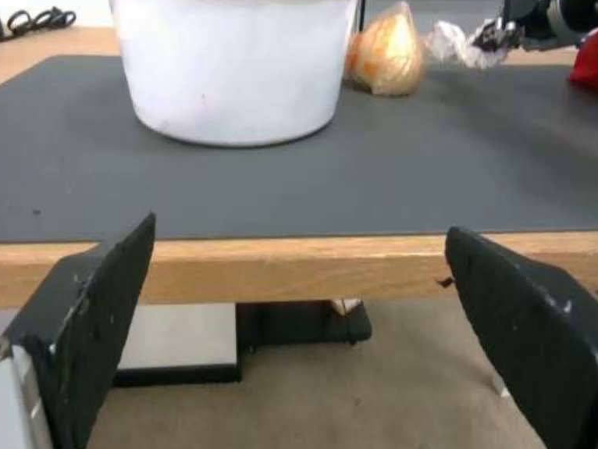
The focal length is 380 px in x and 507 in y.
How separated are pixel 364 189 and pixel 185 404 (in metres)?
0.98

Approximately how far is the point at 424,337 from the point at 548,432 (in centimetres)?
134.5

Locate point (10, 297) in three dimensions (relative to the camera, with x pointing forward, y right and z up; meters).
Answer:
(0.201, -0.164, -0.031)

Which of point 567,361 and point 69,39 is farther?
point 69,39

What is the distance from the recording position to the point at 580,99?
0.47 m

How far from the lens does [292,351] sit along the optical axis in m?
1.25

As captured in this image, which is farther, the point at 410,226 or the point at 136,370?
the point at 136,370

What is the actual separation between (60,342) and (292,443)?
3.400 ft

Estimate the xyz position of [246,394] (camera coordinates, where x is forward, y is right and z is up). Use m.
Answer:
(1.116, -0.159, -0.383)

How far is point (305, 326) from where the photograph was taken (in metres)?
1.27

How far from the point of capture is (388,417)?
1104mm

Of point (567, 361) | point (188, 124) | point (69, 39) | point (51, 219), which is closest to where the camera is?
point (567, 361)

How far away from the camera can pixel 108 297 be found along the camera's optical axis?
0.306 feet

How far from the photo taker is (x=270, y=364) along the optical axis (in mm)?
1205

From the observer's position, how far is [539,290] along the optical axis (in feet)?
0.31

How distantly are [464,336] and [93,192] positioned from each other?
1.38 m

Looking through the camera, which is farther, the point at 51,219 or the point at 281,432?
the point at 281,432

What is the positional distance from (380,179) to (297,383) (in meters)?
0.96

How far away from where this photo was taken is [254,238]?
0.723 ft

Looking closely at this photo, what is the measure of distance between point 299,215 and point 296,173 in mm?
47

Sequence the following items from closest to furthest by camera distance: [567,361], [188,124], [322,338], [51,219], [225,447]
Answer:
[567,361], [51,219], [188,124], [225,447], [322,338]

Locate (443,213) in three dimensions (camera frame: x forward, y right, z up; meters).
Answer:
(0.250, 0.092, 0.005)

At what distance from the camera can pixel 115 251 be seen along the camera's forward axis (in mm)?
99
